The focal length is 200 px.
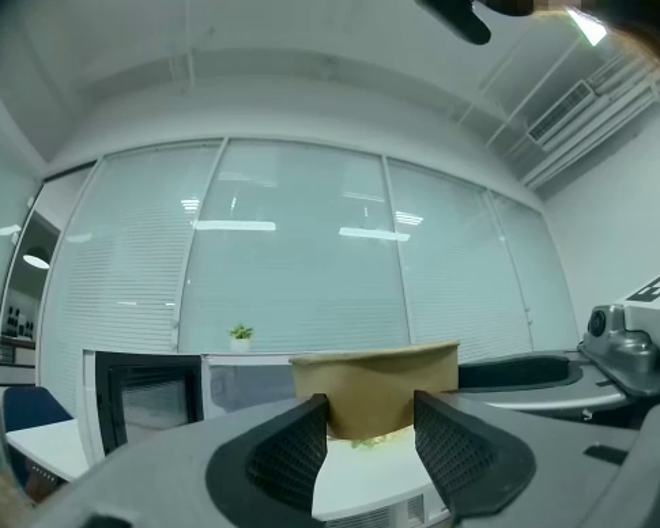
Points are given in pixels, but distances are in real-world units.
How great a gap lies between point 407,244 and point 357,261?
13.21 inches

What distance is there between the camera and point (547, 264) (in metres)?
1.36

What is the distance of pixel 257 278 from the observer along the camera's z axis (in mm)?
931

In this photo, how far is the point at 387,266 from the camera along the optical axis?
1.05 metres

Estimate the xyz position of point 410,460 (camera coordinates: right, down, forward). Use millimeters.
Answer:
(159, 426, 301)

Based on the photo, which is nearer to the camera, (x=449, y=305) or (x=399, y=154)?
(x=449, y=305)

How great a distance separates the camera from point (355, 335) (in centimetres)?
88.2

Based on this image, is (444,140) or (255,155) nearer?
(255,155)

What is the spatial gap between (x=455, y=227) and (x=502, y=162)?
167.3 centimetres

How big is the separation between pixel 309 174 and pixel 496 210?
5.195 ft

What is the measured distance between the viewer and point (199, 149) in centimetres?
121.1

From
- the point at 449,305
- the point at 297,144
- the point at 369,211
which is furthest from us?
the point at 297,144

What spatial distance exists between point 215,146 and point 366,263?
1.24 m

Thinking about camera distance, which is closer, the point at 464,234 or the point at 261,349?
the point at 261,349

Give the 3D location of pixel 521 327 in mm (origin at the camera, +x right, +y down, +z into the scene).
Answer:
(1355, 419, 1029)

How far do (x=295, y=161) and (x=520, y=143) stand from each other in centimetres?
268.8

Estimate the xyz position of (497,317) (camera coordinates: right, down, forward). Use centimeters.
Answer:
(107.8, 32.7, 102.9)

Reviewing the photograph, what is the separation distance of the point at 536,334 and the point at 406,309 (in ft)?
4.00

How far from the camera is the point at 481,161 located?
67.73 inches

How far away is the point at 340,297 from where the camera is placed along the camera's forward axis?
37.22 inches

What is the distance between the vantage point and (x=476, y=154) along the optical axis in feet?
5.77

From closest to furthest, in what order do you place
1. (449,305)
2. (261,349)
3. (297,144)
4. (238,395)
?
1. (238,395)
2. (261,349)
3. (449,305)
4. (297,144)

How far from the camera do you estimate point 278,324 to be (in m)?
0.86
